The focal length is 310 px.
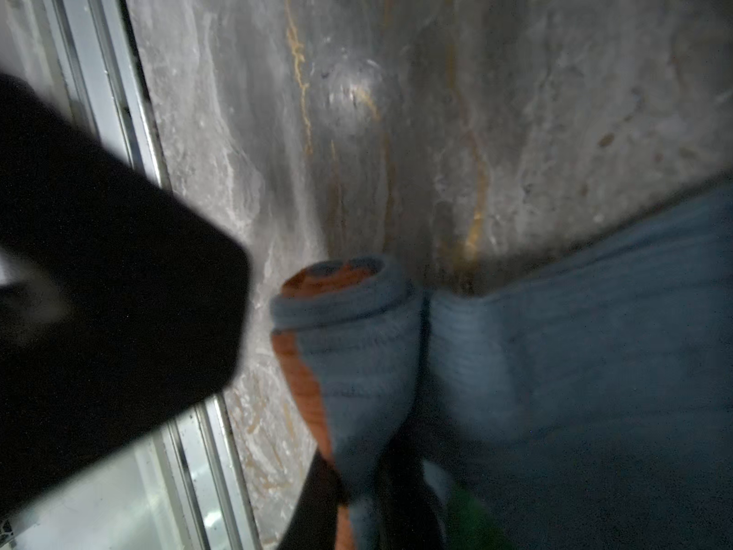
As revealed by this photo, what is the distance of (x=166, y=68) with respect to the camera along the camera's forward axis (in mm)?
117

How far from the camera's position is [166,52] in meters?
0.115

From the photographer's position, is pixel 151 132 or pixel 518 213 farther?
pixel 151 132

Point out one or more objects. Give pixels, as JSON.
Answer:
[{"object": "light blue sock", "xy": [350, 342]}]

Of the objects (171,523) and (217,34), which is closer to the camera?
(217,34)

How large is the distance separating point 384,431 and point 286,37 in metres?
0.107

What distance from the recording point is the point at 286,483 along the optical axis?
13.2cm

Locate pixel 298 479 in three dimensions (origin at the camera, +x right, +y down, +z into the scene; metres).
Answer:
(-0.028, 0.079, 0.128)

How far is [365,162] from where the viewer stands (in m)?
0.088

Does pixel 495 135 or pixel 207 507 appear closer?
pixel 495 135

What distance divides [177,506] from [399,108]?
22.3 cm

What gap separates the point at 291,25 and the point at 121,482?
270 millimetres

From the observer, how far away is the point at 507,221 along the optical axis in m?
0.075

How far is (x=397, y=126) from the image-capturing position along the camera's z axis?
0.269 ft

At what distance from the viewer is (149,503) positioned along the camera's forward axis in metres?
0.188

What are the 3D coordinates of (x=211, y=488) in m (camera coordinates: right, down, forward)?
(-0.079, 0.102, 0.158)

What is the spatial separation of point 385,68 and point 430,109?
0.054ft

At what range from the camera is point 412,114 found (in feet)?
0.262
